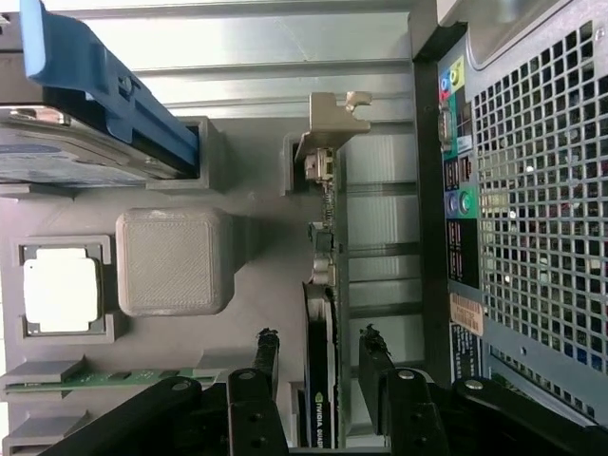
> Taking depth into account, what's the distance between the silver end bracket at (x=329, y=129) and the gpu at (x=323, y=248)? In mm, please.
63mm
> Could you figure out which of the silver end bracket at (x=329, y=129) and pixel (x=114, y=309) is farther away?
pixel (x=114, y=309)
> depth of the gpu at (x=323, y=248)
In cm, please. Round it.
17cm
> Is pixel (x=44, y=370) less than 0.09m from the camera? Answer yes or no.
no
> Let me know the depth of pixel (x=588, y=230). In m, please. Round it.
0.12m
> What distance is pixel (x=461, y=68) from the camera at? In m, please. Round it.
0.20m
